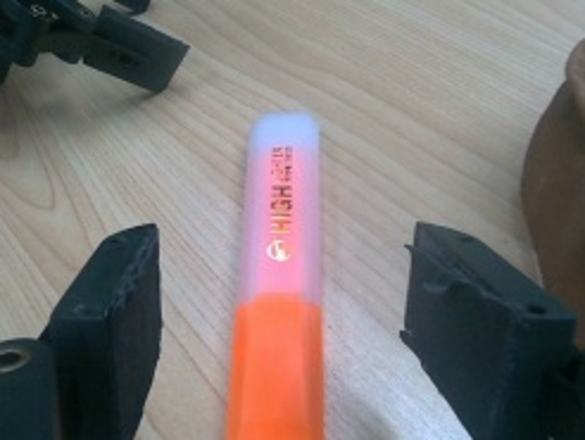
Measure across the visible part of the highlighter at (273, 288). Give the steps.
Real size ≈ 2.2 cm
Endpoints: (241, 288), (319, 288)
Size in pixels = 319 - 241 = 78 px
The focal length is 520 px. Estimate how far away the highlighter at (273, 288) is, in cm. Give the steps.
Distance from the camera = focal length · real size / size in pixels = 520 · 2.2 / 78 = 14.7 cm
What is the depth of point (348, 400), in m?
0.135
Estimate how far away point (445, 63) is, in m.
0.217
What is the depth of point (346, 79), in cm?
21.9
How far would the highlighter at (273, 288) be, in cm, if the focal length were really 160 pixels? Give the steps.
Distance from the camera = focal length · real size / size in pixels = 160 · 2.2 / 78 = 4.5 cm
